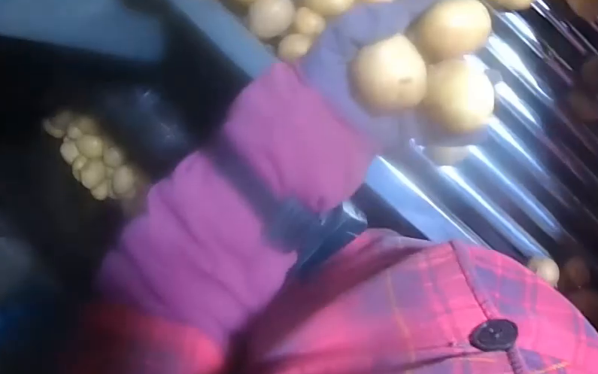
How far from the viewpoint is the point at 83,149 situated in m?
0.777

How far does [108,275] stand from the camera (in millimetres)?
281

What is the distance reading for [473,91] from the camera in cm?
26.9

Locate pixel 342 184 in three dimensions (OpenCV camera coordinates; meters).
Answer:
(0.028, -0.001, 0.303)

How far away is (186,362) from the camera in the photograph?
0.787 feet

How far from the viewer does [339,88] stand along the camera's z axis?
0.280 metres

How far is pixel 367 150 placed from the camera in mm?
297

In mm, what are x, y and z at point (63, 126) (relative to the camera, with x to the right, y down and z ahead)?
(-449, -97, 790)

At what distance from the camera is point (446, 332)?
0.194 meters

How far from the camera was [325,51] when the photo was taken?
0.272 meters

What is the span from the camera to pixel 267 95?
28.1 cm
